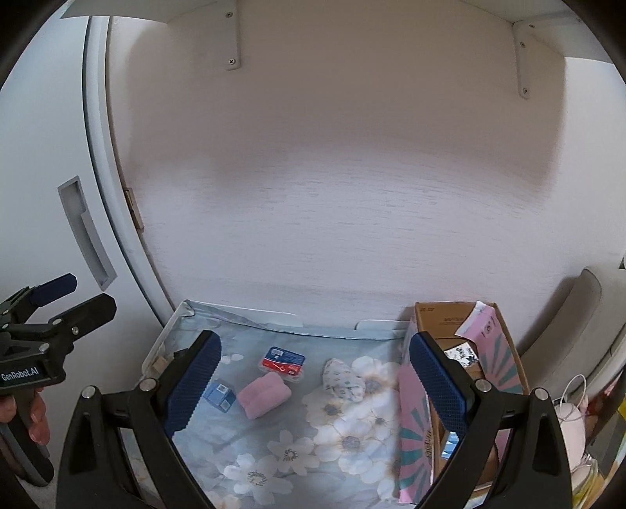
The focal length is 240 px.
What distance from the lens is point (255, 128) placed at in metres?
0.26

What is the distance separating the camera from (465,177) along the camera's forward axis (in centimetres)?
24.4

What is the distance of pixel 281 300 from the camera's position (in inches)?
16.52

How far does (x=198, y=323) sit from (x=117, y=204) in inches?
11.33

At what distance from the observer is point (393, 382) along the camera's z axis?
352 millimetres

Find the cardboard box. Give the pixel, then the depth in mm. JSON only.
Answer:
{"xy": [505, 364], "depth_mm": 279}

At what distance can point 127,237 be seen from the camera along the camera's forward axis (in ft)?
1.12

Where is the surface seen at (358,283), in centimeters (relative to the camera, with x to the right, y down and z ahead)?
(7.1, 3.7, 37.3)

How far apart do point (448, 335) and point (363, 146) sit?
37.5 centimetres

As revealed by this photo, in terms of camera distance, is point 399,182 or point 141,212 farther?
point 141,212

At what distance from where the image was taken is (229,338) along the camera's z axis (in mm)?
422

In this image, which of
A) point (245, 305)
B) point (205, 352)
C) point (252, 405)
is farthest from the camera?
point (245, 305)

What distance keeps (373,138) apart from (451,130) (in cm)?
9.5

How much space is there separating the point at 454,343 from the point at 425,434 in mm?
243

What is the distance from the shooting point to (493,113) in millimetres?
187

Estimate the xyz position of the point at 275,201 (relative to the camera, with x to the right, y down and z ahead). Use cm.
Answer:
(-5.1, -7.8, 31.3)

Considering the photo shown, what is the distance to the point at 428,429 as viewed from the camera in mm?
203

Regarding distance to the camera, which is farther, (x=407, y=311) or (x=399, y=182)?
(x=407, y=311)
